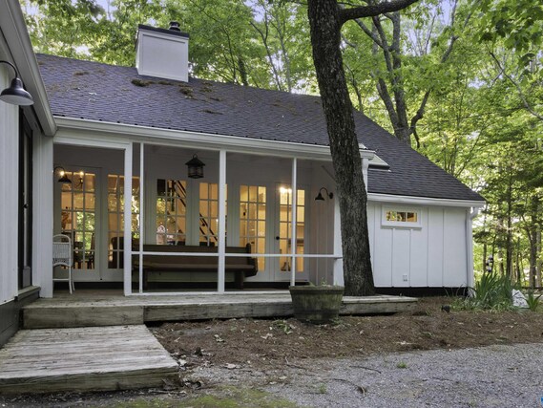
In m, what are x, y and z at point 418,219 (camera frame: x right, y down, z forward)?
(2.79, 0.29, 9.25)

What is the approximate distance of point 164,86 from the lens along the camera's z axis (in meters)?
9.69

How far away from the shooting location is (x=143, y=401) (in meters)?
3.13

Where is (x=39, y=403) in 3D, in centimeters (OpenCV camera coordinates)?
(-143, 123, 303)

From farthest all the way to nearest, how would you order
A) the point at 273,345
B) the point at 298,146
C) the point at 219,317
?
the point at 298,146
the point at 219,317
the point at 273,345

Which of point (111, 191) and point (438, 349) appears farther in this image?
point (111, 191)

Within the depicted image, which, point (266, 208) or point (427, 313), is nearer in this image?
point (427, 313)

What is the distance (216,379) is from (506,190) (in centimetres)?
1457

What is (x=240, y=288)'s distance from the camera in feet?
26.9

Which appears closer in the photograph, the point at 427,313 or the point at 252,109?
the point at 427,313

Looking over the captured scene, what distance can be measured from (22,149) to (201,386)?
11.4 feet

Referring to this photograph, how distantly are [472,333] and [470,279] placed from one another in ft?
12.8

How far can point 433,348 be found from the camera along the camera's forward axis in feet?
17.4

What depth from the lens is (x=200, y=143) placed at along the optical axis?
6.90 metres

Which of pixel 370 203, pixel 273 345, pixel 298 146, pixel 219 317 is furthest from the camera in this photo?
pixel 370 203

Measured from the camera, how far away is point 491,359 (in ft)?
15.8

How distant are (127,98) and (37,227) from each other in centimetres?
301

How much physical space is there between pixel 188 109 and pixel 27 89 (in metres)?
3.77

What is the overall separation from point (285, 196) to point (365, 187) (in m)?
2.35

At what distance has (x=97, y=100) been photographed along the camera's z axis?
7544 mm

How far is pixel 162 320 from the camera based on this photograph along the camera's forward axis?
5608 mm

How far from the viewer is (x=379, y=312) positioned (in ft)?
22.2

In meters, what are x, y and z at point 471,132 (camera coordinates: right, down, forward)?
(6.86, -2.45, 16.69)
